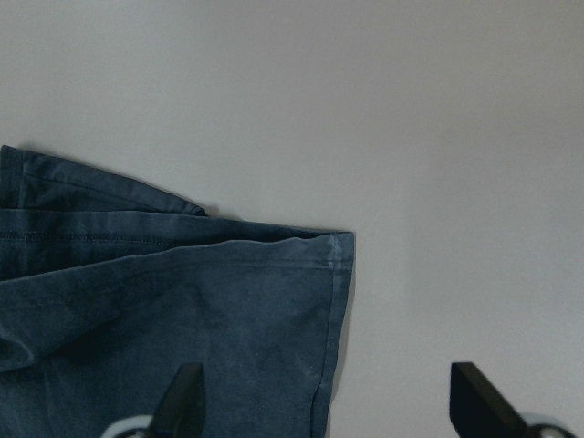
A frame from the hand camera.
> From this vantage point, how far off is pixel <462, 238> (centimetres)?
25.7 centimetres
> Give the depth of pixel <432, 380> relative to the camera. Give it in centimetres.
24.6 centimetres
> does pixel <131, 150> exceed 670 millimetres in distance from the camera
no
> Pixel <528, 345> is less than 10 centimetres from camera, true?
no
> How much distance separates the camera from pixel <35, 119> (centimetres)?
31.5 centimetres
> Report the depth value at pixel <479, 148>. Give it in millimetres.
263 millimetres
